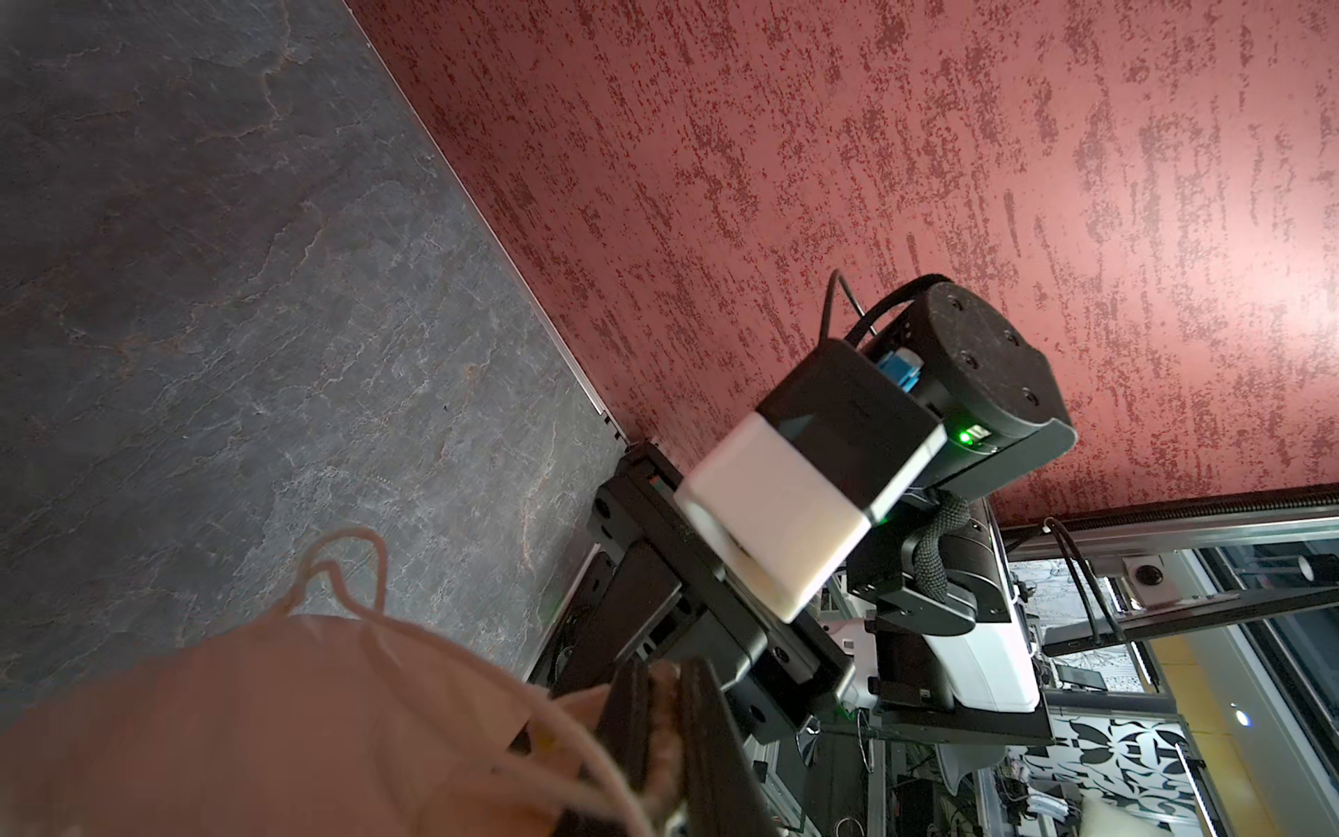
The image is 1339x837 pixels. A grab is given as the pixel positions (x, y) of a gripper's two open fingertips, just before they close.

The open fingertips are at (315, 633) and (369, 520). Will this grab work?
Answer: No

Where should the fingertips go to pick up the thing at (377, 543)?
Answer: [[284, 561], [397, 574]]

